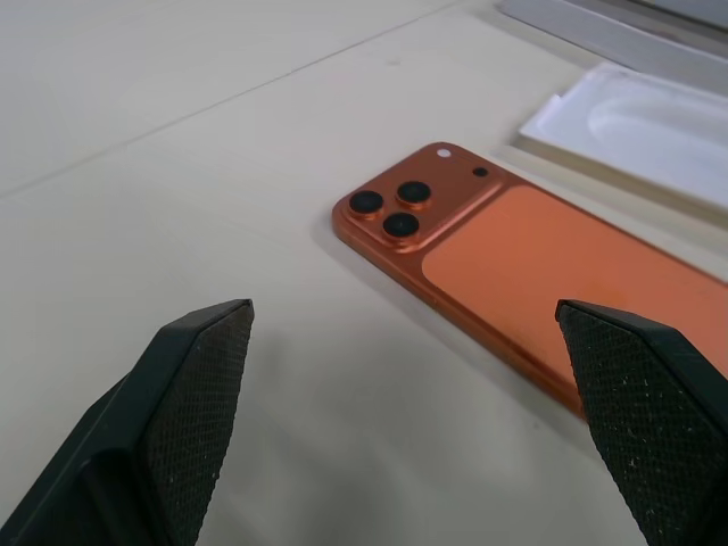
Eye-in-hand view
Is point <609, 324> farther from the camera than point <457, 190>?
no
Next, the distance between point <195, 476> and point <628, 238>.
Close to 16.8 centimeters.
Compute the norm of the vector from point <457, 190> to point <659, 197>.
Roughly 9.0 centimeters.
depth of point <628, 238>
It's about 17.0 centimeters away.
